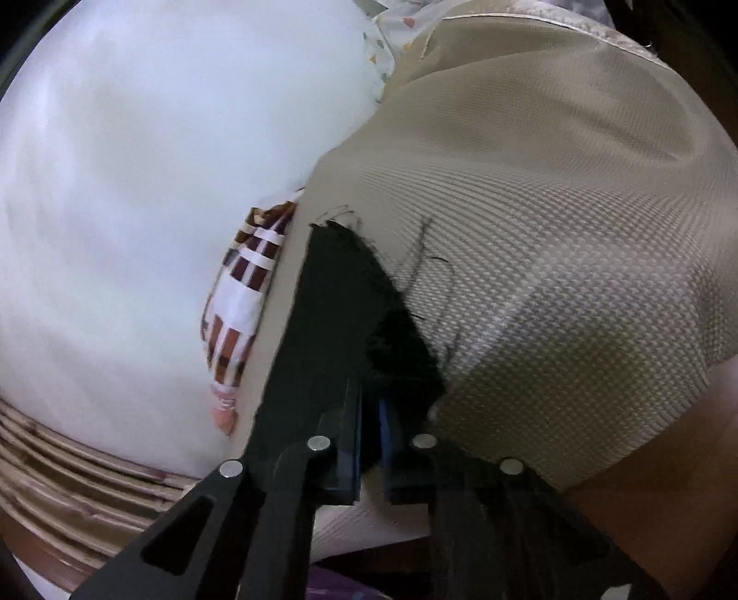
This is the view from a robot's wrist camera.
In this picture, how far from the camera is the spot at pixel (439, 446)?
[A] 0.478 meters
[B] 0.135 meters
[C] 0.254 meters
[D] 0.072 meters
[D]
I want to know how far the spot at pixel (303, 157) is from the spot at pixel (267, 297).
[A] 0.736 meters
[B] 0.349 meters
[B]
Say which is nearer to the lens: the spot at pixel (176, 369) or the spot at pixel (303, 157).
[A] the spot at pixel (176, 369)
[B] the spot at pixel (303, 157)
[B]
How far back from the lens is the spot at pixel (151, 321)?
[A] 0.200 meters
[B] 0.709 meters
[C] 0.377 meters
[B]
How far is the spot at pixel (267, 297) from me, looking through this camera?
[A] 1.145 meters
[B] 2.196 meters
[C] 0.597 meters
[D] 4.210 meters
[C]
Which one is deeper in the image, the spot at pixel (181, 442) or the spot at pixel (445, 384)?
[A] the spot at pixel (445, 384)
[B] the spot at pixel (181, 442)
[B]
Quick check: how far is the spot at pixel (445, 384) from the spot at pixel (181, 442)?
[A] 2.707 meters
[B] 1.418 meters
[B]
